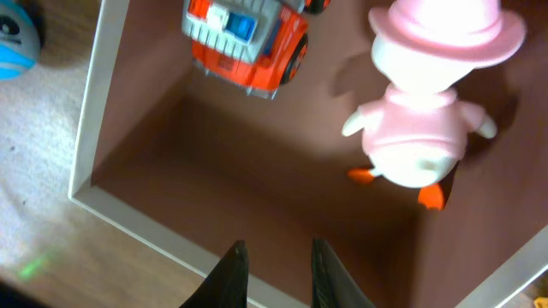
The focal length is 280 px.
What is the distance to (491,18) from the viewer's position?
114 millimetres

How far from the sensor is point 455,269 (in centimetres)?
13.6

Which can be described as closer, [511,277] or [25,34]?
[511,277]

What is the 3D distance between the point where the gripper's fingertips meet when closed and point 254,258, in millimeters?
69

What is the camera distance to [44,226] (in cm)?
28.4

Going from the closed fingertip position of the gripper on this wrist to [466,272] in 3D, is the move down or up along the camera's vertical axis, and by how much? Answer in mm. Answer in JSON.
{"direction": "down", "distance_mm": 21}

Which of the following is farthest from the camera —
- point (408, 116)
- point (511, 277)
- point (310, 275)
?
point (310, 275)

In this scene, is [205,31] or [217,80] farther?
[217,80]

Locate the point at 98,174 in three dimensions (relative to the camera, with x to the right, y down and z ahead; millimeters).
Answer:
(-93, 12, 147)

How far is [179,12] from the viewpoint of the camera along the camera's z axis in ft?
0.472

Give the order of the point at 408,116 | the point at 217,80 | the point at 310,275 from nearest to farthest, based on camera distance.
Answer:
the point at 408,116 → the point at 310,275 → the point at 217,80

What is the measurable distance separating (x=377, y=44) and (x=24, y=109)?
0.945 feet

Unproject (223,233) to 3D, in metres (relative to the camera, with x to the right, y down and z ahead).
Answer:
(-0.029, 0.048, 0.164)

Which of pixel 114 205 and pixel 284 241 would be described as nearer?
pixel 114 205

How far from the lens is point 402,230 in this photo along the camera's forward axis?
20.0 cm

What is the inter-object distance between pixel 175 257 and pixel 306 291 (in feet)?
0.248

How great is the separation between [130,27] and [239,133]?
0.102 m

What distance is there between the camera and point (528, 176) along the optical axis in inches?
4.90

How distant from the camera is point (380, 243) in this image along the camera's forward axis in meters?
0.209

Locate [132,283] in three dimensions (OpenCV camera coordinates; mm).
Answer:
(-144, 135, 285)

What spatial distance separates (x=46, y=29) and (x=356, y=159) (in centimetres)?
25.3

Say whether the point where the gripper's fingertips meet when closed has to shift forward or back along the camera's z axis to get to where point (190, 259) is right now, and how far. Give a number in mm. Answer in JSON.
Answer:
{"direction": "forward", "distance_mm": 44}

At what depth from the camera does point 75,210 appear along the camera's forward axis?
26.7cm

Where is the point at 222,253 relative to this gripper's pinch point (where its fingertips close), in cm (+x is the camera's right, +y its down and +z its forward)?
(-2.6, 2.0, 5.5)

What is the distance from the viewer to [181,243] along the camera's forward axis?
0.143 m

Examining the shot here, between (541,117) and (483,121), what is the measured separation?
0.078 ft

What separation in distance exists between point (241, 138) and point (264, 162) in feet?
0.081
